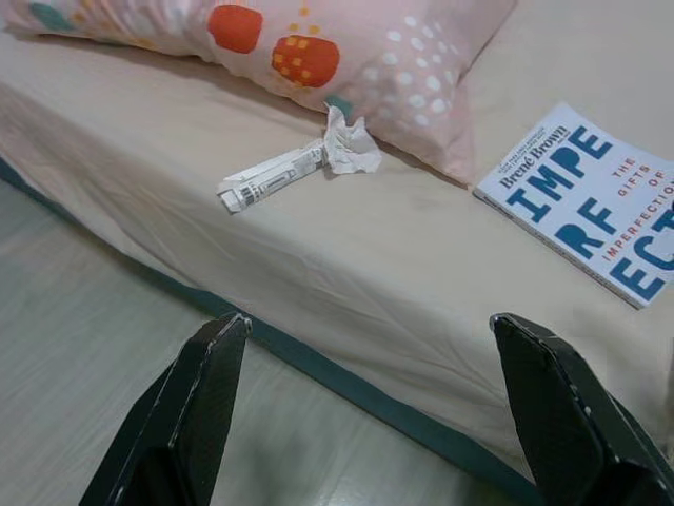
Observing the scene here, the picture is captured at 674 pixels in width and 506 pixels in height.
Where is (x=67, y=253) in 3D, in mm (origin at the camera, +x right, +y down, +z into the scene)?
(-600, 0, 912)

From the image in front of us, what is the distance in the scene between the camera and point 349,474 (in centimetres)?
71.6

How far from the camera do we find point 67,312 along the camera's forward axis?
0.844 meters

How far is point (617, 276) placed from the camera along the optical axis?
0.419m

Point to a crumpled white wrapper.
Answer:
(353, 150)

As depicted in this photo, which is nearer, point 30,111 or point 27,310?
point 30,111

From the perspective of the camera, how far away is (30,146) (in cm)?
60.2

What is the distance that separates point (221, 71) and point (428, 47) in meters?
0.275

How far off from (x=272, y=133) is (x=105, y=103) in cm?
21.3

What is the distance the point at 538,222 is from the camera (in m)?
0.454

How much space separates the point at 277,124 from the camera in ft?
1.689

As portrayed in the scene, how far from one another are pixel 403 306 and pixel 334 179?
165 millimetres

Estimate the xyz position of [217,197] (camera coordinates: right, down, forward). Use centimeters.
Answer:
(-13.7, -6.0, 45.7)

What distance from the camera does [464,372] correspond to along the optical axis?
16.15 inches

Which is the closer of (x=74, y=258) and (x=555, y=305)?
(x=555, y=305)

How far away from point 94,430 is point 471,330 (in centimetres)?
68.9

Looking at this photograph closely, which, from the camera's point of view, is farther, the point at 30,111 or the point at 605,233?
the point at 30,111

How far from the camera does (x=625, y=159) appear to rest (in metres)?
0.465
